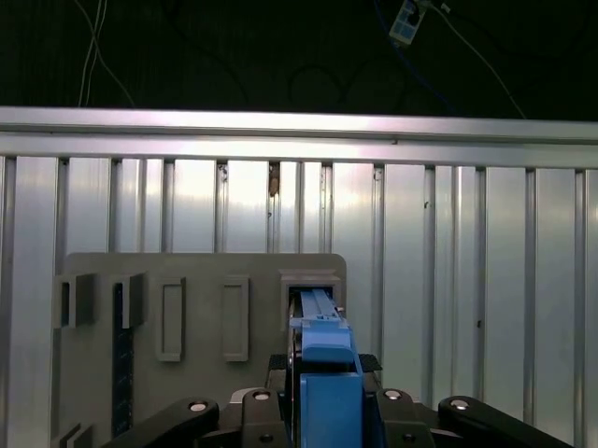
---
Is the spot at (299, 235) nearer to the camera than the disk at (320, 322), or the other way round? The disk at (320, 322)
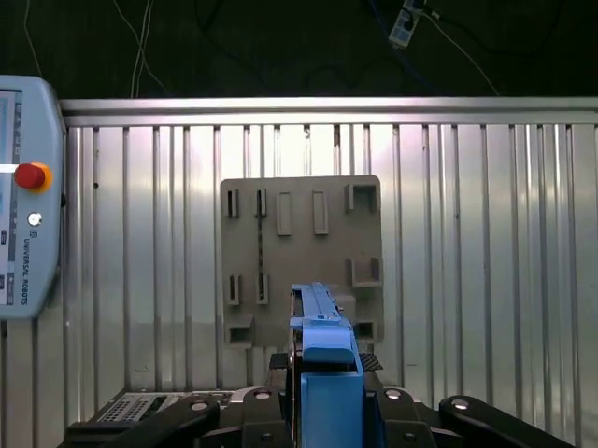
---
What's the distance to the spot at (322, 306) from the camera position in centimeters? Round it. 18 cm
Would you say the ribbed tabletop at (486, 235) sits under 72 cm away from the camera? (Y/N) Y
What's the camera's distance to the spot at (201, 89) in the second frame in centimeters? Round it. 134 cm
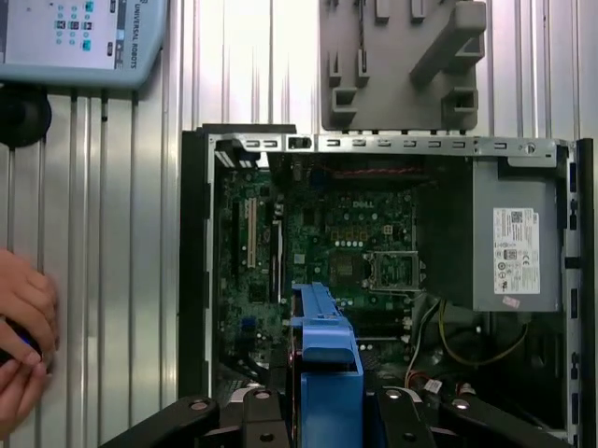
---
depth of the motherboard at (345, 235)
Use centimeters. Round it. 47 cm
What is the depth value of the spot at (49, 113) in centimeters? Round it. 48 cm
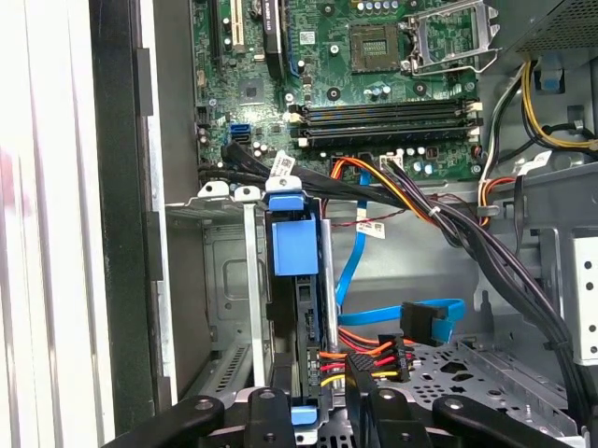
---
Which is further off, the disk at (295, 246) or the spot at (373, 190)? The spot at (373, 190)
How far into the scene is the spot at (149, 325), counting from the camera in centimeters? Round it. 17 cm
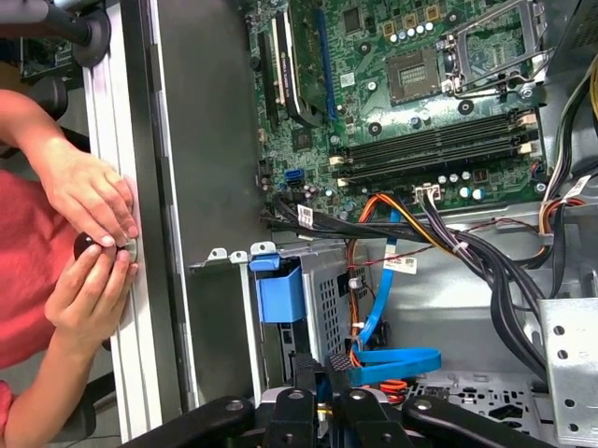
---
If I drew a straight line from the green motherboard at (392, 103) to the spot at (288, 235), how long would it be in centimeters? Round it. 16 cm
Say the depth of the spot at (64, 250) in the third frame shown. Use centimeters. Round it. 48 cm
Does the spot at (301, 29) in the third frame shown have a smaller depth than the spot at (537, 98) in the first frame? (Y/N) Y
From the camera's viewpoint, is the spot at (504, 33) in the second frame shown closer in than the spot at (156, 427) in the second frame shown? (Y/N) N
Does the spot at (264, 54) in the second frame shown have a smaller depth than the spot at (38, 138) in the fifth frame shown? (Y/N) N
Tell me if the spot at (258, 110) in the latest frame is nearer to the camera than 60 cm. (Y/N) Y
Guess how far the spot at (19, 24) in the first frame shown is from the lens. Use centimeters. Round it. 113 cm
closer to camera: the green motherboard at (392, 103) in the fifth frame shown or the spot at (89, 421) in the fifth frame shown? The green motherboard at (392, 103) in the fifth frame shown
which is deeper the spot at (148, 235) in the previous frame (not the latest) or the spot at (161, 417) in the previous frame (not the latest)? The spot at (148, 235) in the previous frame (not the latest)
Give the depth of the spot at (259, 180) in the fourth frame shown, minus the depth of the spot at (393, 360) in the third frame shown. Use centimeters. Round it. -21 cm
